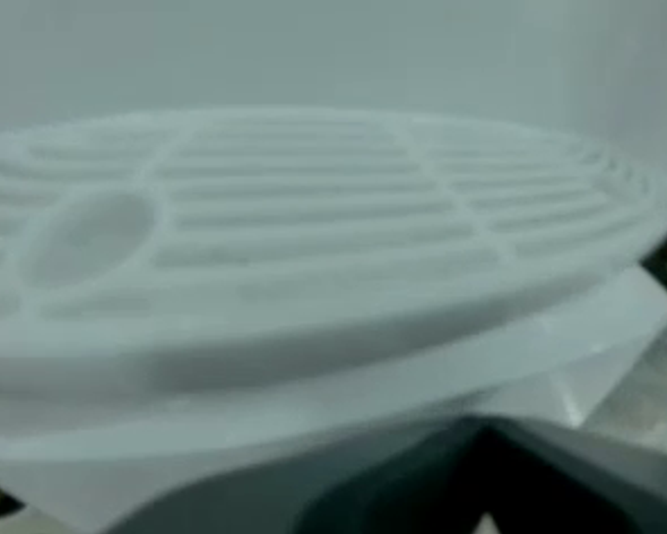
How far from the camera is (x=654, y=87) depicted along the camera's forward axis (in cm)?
8.5

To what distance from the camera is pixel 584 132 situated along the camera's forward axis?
0.107 m

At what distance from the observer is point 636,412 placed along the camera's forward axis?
42.3cm

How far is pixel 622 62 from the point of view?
0.289 ft

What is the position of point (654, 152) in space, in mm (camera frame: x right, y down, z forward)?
(131, -51, 95)

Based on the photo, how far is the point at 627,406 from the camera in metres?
0.438

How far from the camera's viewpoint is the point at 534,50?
8.7 centimetres

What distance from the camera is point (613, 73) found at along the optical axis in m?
0.092

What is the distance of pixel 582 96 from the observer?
0.098 meters

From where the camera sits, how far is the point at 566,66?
0.299 feet
